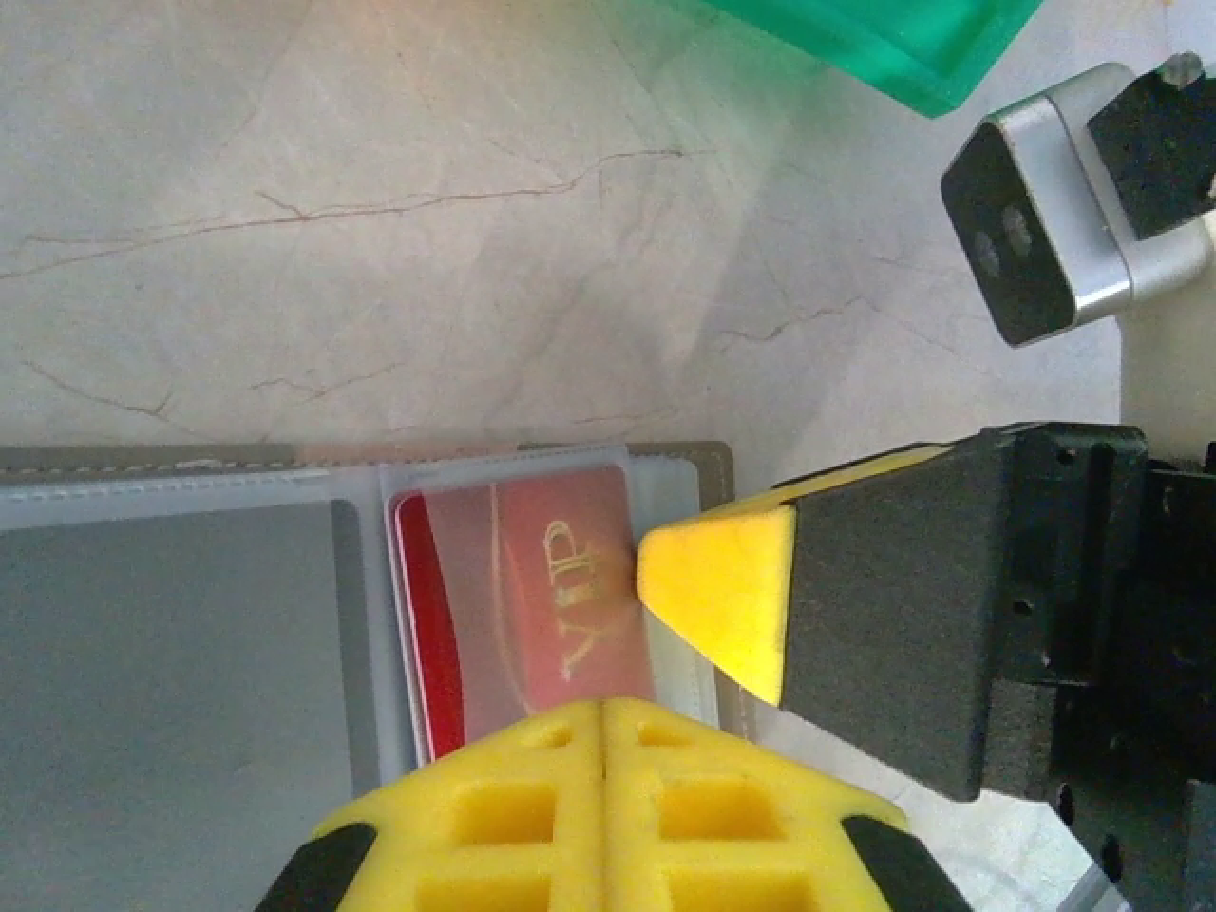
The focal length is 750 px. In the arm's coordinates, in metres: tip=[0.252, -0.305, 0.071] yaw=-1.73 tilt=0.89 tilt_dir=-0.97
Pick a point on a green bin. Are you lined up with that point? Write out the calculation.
Green bin: at (874, 38)
Going straight down, the gripper lands at: (437, 692)
Gap right in the image ≈ 0.096 m
Gap up in the image ≈ 0.144 m
Image right, in the arm's axes = (cos(yaw), sin(yaw)) = (cos(-1.73), sin(-1.73)) = (-0.159, -0.987)
Image up, in the arm's axes = (-sin(yaw), cos(yaw)) = (0.987, -0.159)
Move = gap right × image right + gap up × image up = 0.096 × (-0.159, -0.987) + 0.144 × (0.987, -0.159) = (0.127, -0.118) m
New position = tip + move = (0.252, -0.305) + (0.127, -0.118) = (0.379, -0.423) m
Length of the move = √(0.127² + (-0.118)²) = 0.173 m
Lined up (within 0.02 m)? 0.173 ≥ 0.02, so no
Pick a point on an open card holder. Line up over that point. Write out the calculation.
Open card holder: at (173, 648)
Going straight down, the gripper lands at: (437, 692)
Gap right in the image ≈ -0.039 m
Gap up in the image ≈ 0.010 m
Image right, in the arm's axes = (cos(yaw), sin(yaw)) = (cos(-1.73), sin(-1.73)) = (-0.159, -0.987)
Image up, in the arm's axes = (-sin(yaw), cos(yaw)) = (0.987, -0.159)
Move = gap right × image right + gap up × image up = -0.039 × (-0.159, -0.987) + 0.010 × (0.987, -0.159) = (0.016, 0.037) m
New position = tip + move = (0.252, -0.305) + (0.016, 0.037) = (0.268, -0.268) m
Length of the move = √(0.016² + 0.037²) = 0.040 m
Lined up before the move (within 0.02 m)? 0.040 ≥ 0.02, so no
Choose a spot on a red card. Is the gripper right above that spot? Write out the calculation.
Red card: at (523, 608)
Going straight down, the gripper lands at: (437, 692)
Gap right in the image ≈ 0.016 m
Gap up in the image ≈ 0.013 m
Image right, in the arm's axes = (cos(yaw), sin(yaw)) = (cos(-1.73), sin(-1.73)) = (-0.159, -0.987)
Image up, in the arm's axes = (-sin(yaw), cos(yaw)) = (0.987, -0.159)
Move = gap right × image right + gap up × image up = 0.016 × (-0.159, -0.987) + 0.013 × (0.987, -0.159) = (0.010, -0.018) m
New position = tip + move = (0.252, -0.305) + (0.010, -0.018) = (0.262, -0.323) m
Length of the move = √(0.010² + (-0.018)²) = 0.021 m
Lined up (within 0.02 m)? 0.021 ≥ 0.02, so no
